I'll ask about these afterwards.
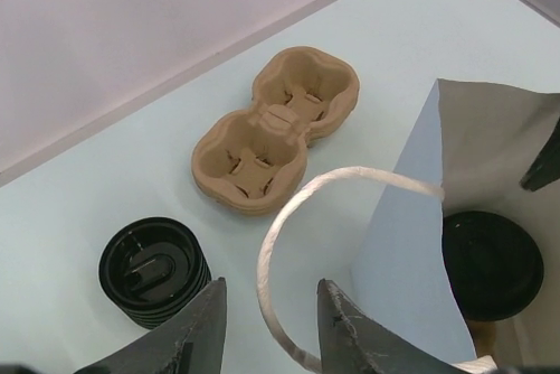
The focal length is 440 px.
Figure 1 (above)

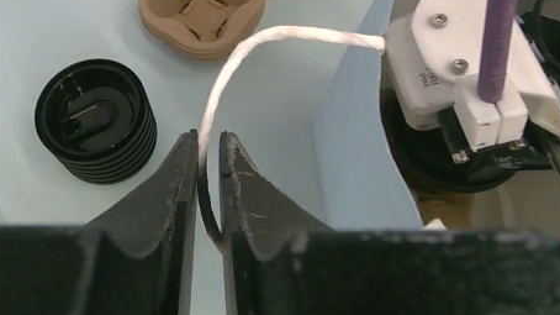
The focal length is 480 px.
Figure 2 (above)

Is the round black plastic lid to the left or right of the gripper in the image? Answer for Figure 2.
Left.
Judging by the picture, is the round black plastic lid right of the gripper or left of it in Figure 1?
Right.
